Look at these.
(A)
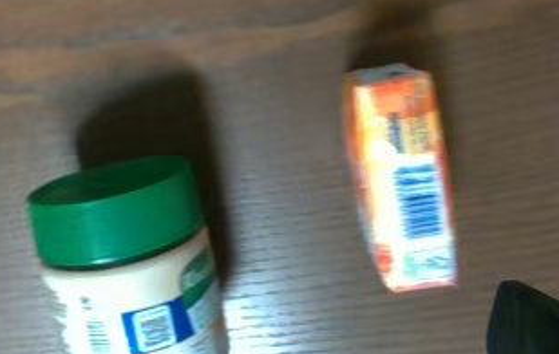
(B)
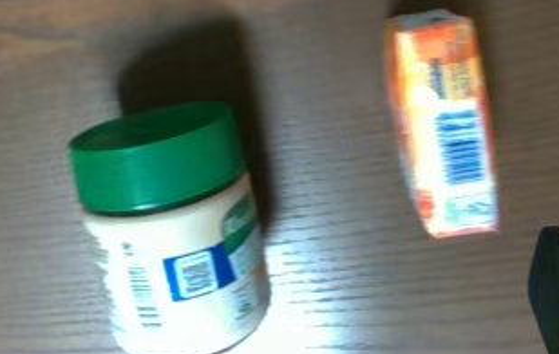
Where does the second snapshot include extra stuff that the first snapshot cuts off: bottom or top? bottom
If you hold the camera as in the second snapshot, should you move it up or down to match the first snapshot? up
